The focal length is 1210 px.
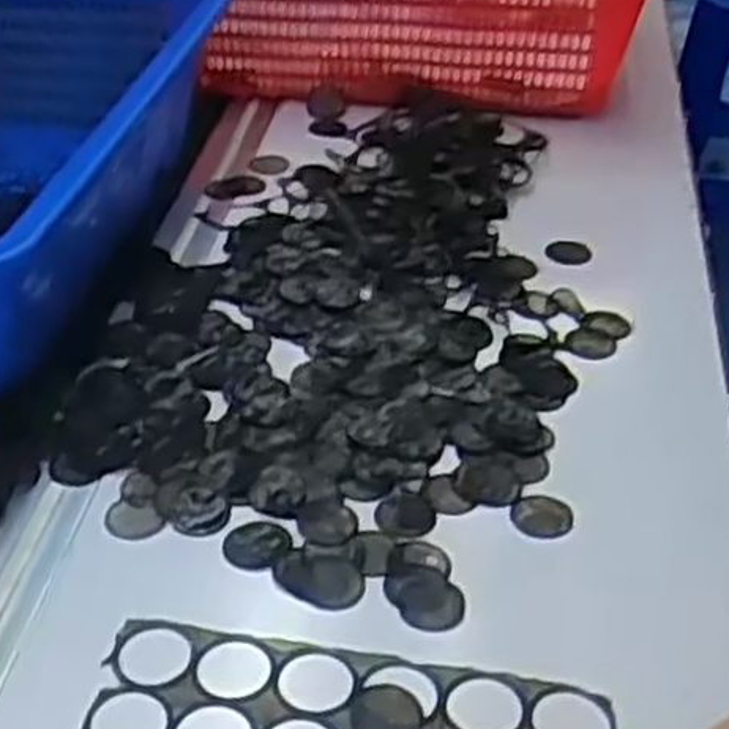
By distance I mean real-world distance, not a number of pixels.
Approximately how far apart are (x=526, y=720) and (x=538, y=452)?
16.1 centimetres

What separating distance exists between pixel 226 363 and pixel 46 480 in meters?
0.122

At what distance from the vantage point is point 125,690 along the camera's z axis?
1.537 ft

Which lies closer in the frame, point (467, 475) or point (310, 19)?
point (467, 475)

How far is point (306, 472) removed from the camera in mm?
571

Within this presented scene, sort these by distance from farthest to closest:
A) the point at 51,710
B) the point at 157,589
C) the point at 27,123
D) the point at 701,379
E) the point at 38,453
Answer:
the point at 27,123 > the point at 701,379 > the point at 38,453 > the point at 157,589 > the point at 51,710

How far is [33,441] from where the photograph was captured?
0.584m

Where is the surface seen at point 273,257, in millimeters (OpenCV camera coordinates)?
(-55, -64, 725)

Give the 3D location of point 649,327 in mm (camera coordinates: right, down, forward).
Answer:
(157, -21, 682)

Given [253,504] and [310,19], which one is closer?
[253,504]

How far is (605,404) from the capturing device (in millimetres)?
626

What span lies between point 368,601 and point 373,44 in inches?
19.09

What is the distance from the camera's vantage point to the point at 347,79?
2.928 ft

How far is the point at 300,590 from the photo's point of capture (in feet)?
1.696

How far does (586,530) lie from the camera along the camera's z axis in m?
0.553

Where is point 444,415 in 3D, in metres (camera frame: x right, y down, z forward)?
(0.040, 0.026, 0.610)

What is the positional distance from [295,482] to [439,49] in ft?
1.372

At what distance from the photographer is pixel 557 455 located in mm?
593

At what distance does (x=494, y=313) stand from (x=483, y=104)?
0.272 m

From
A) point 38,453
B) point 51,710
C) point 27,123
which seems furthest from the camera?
point 27,123

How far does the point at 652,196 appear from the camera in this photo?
0.823 meters

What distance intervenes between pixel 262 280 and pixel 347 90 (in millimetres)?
250

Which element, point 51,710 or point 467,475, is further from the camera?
point 467,475
